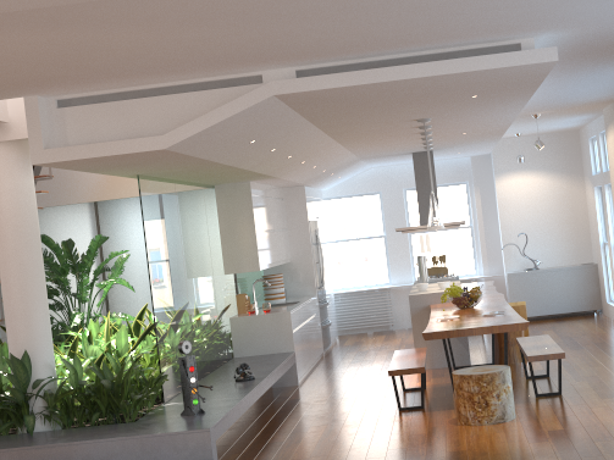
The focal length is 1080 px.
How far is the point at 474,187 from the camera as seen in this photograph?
16477mm

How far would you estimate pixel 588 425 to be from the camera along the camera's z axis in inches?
308

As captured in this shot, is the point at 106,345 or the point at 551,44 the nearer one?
the point at 551,44

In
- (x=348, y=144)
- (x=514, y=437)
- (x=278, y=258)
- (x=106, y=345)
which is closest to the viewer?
(x=514, y=437)

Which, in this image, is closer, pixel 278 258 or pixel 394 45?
pixel 394 45

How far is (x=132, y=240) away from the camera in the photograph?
12.7 metres

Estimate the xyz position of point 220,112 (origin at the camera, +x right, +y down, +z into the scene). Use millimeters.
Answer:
(-548, -745, 6939)

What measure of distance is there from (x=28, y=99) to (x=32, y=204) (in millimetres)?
1494

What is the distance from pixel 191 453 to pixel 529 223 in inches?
374

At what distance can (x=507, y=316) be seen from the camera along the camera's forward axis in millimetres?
9470

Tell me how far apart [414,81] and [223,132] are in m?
1.37

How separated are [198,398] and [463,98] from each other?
3.04 m

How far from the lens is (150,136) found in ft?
23.4

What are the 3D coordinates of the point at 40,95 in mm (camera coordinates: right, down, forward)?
(-1714, -867, 7112)

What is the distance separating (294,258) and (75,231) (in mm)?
2981

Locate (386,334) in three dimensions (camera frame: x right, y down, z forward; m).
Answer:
(1.19, 1.57, 16.08)

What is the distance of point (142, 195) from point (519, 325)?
3.28 meters

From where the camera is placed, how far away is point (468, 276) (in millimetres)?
16673

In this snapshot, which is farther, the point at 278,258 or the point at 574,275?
the point at 574,275

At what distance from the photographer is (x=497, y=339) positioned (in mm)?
11541

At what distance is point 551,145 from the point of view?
15.9 metres

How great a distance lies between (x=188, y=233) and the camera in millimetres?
10470

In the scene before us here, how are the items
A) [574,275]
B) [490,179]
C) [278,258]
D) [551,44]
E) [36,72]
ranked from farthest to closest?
[490,179] > [574,275] > [278,258] > [551,44] > [36,72]
